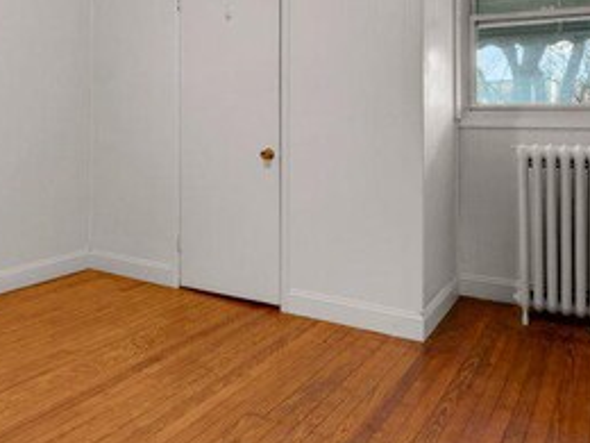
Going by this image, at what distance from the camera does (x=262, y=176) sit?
4.08 metres

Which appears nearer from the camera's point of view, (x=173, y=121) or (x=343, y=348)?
(x=343, y=348)

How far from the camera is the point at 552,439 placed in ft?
9.03

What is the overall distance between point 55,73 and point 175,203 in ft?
4.45

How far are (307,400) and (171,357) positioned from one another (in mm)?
766

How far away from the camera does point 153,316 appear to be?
3826 millimetres

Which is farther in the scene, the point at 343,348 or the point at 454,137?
the point at 454,137

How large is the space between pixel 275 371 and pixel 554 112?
254 centimetres

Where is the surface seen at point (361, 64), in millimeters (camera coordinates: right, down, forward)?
(378, -956, 3674)

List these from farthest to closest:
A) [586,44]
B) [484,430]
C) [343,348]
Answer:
[586,44] → [343,348] → [484,430]

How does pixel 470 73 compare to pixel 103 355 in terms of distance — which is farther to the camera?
pixel 470 73

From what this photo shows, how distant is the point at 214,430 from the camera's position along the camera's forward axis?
256 centimetres

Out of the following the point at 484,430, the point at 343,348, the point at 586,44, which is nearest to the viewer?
the point at 484,430

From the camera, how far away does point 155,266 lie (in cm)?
454

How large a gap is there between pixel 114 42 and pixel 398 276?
8.87 feet

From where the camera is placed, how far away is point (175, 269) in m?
4.47

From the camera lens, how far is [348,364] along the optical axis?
3320 mm

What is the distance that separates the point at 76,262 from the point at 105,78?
1480 millimetres

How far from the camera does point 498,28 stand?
4.36 meters

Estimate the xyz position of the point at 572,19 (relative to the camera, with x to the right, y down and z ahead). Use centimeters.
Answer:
(177, -135, 419)

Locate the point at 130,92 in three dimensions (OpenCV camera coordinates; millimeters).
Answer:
(-1289, -1001, 4465)

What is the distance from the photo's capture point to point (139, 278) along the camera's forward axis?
182 inches

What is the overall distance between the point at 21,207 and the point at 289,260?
194cm
